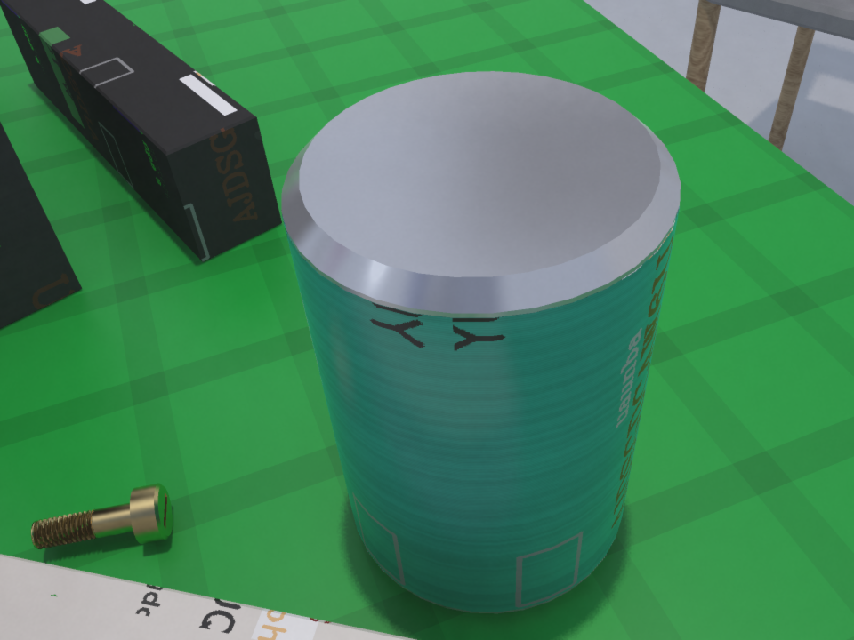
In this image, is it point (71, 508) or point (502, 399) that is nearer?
point (502, 399)

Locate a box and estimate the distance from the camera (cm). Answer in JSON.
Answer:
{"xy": [151, 120], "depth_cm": 29.0}

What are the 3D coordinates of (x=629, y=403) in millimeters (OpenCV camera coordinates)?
(40, 17, 163)

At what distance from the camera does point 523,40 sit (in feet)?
1.377

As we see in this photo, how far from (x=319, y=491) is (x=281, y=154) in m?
0.178

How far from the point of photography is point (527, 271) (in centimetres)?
12.8

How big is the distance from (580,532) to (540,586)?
0.064ft

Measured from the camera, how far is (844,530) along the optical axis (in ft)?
0.699

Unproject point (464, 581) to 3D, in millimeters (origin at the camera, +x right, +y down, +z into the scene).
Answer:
(9, 60, 189)

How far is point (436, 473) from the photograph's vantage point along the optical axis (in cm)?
16.0

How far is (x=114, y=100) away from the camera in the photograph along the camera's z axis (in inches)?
11.91

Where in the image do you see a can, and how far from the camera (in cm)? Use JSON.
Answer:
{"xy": [484, 324], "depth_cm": 12.9}

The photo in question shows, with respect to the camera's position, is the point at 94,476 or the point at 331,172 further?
the point at 94,476

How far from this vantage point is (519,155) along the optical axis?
0.495 ft

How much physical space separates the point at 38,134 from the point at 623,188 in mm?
332

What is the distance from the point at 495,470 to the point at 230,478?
0.355 ft

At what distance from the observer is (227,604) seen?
16.3cm

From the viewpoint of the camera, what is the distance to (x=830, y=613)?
0.648ft
